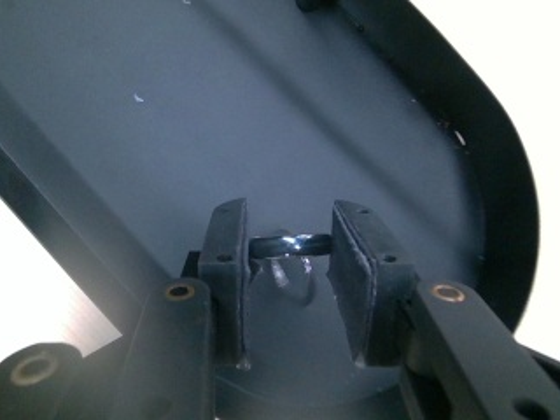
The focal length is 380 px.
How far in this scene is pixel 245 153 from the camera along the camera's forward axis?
0.526 feet

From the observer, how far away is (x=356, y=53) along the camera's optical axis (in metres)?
0.168

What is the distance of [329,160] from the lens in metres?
0.164

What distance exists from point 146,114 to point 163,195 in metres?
0.035

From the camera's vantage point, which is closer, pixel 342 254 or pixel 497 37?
pixel 342 254

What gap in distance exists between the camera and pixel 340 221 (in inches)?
3.79

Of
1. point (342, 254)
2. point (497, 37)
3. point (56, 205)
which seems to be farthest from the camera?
point (497, 37)

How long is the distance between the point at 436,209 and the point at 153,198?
12.0 centimetres

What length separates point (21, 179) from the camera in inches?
5.81

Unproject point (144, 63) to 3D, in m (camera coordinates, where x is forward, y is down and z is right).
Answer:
(0.159, -0.063, -0.058)

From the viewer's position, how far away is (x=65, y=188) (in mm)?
152

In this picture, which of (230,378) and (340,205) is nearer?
(340,205)

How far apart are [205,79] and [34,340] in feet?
0.421

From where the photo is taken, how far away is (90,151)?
0.505ft

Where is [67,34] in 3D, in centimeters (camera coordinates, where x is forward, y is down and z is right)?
(15.6, -7.5, -9.1)

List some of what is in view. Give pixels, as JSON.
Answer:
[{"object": "small shiny dark ring", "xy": [291, 244]}]

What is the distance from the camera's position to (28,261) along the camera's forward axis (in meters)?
0.149

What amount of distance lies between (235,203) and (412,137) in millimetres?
96
